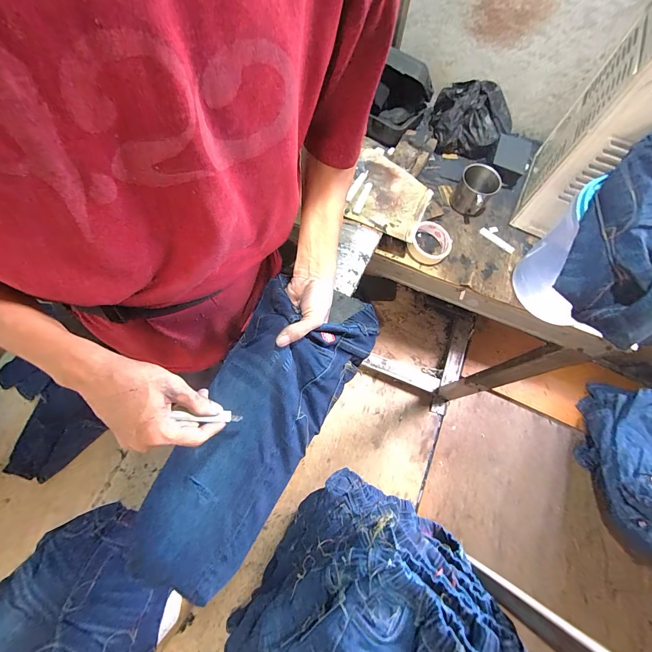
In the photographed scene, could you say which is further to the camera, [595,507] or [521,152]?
[595,507]

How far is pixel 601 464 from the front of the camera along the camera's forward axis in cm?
122.8

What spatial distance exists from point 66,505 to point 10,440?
1.645 feet

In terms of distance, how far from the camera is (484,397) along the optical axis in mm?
1379

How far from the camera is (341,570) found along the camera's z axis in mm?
524

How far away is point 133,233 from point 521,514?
66.27 inches

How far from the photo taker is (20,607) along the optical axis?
2.231ft

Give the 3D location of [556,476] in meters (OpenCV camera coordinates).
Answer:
(1.047, 0.683, 1.335)

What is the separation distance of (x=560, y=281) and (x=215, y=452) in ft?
1.819

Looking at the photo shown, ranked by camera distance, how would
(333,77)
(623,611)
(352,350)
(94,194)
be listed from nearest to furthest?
(94,194)
(333,77)
(352,350)
(623,611)

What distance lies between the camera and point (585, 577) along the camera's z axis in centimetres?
118.8

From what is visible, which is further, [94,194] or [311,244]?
[311,244]

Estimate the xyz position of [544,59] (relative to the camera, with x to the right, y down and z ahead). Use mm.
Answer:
(547, -665, 734)

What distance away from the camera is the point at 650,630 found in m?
1.155

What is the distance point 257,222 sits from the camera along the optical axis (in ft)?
1.131

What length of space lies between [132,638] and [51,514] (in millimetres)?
903

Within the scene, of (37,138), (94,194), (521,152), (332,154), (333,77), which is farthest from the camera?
(521,152)

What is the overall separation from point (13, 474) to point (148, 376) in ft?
5.492

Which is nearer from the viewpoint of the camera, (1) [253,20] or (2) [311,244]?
(1) [253,20]

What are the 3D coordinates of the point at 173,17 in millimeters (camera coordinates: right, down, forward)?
(-82, -165, 157)

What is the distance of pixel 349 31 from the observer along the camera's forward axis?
25.2 centimetres

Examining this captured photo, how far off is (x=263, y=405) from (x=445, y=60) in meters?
1.022

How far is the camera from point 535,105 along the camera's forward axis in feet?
2.640
